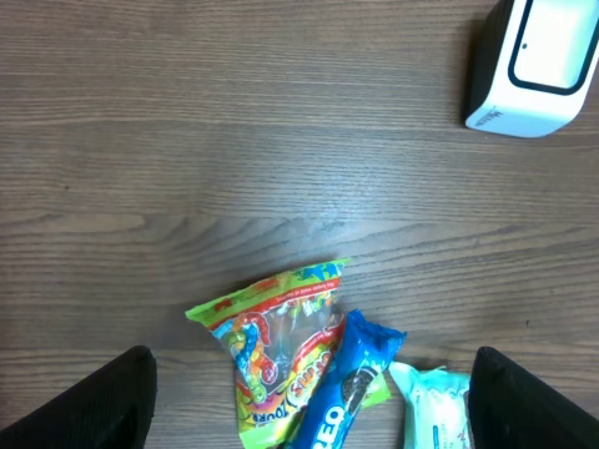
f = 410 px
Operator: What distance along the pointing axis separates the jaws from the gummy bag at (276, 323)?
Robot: 19.0 centimeters
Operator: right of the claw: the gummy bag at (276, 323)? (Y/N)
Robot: N
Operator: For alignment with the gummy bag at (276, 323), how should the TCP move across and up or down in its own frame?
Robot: left: 2.5 centimeters / down: 14.4 centimeters
